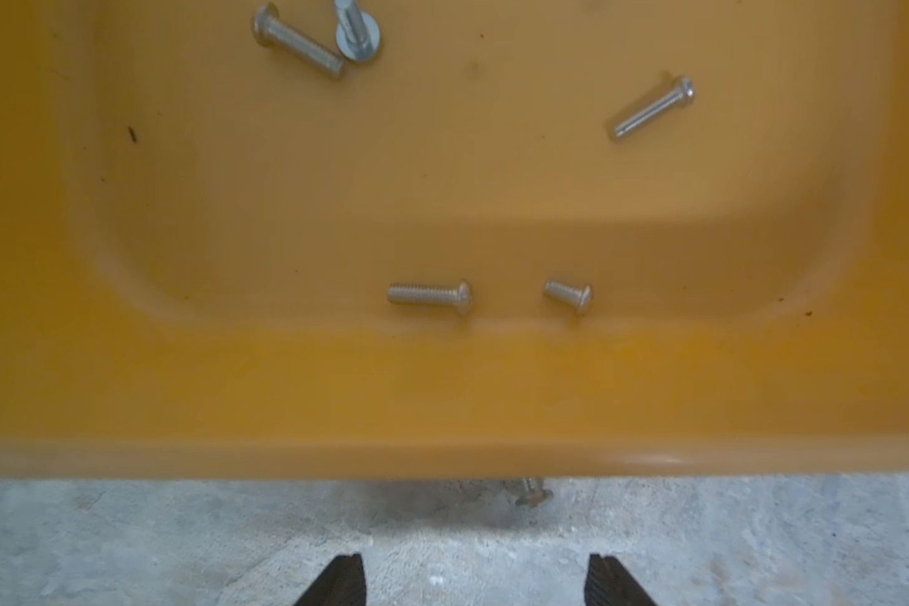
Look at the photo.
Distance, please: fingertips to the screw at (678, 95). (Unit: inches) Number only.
4.9
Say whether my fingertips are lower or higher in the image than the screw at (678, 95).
lower
